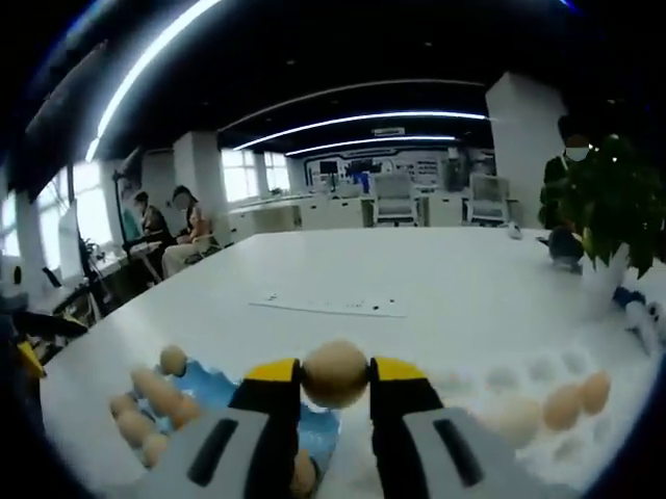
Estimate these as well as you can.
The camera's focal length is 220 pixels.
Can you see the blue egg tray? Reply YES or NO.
YES
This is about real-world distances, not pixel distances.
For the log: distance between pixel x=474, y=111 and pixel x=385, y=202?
3.707 metres
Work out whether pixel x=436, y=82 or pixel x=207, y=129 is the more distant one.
pixel x=207, y=129
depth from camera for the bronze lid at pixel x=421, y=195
bronze lid not visible
